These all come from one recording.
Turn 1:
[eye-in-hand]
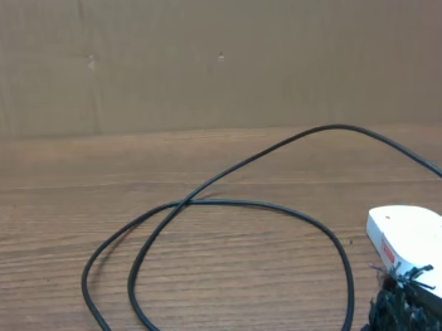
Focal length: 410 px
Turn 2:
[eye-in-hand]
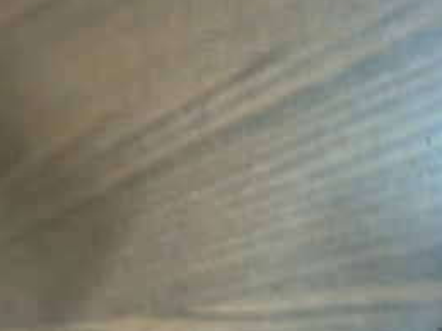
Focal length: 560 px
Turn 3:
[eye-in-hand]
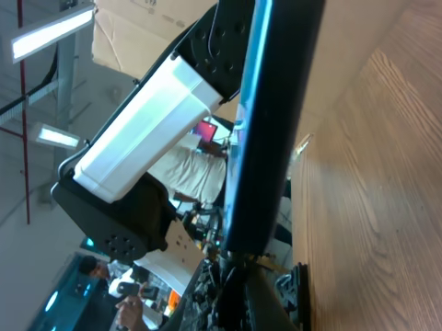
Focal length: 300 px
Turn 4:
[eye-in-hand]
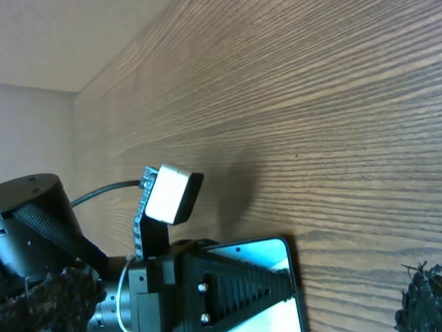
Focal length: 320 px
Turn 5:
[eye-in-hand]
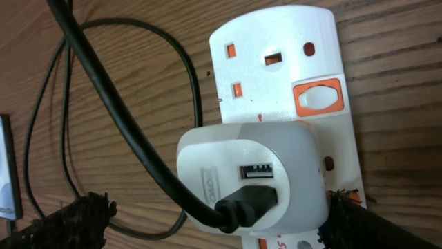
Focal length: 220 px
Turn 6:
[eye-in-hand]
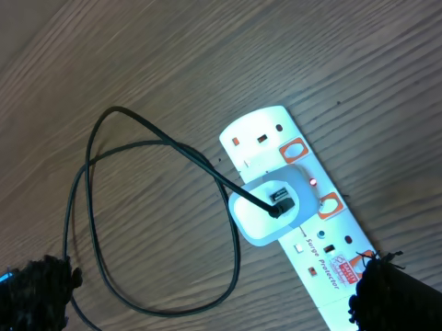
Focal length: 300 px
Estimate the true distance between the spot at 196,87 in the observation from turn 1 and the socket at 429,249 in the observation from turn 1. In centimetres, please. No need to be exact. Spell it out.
Forty centimetres
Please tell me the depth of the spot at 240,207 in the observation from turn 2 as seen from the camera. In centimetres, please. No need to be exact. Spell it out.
Twenty-nine centimetres
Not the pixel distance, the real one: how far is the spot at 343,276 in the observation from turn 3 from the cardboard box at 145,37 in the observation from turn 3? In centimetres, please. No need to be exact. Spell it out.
Seventy centimetres
